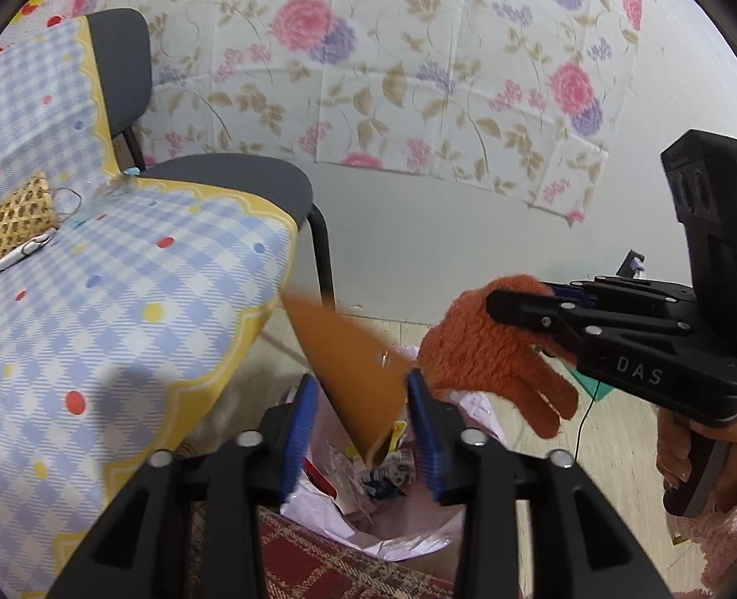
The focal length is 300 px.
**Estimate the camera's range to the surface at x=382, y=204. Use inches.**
23.1

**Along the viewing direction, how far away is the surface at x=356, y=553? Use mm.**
191

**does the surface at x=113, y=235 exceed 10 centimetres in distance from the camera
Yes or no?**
Yes

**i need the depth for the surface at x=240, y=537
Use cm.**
4.2

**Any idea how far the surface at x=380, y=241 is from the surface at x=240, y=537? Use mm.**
633

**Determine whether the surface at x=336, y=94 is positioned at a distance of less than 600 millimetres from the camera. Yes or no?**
Yes

